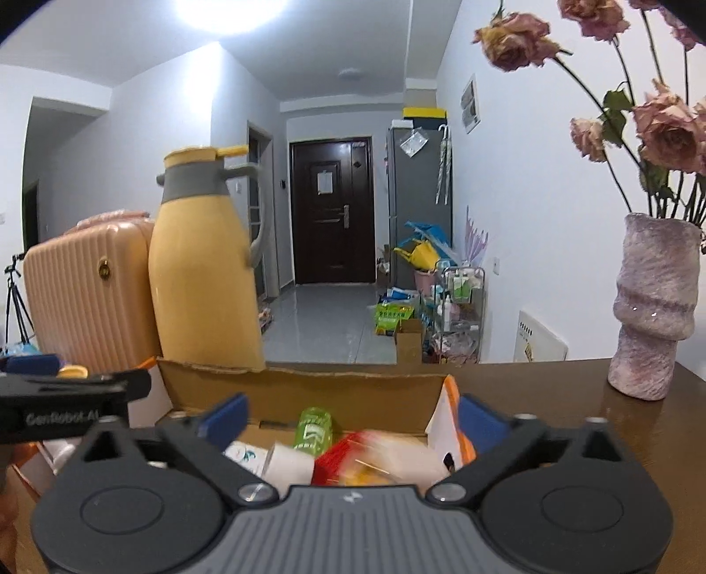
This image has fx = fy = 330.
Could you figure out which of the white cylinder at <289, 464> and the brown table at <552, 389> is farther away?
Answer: The brown table, it's more distant.
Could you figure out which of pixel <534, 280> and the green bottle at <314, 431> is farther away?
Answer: Pixel <534, 280>, it's more distant.
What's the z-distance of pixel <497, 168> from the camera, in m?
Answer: I'd estimate 1.463 m.
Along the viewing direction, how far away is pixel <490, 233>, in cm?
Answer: I'd say 166.5 cm.
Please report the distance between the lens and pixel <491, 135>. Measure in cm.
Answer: That's 145.9 cm.
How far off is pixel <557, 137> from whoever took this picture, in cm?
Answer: Close to 81.5 cm.
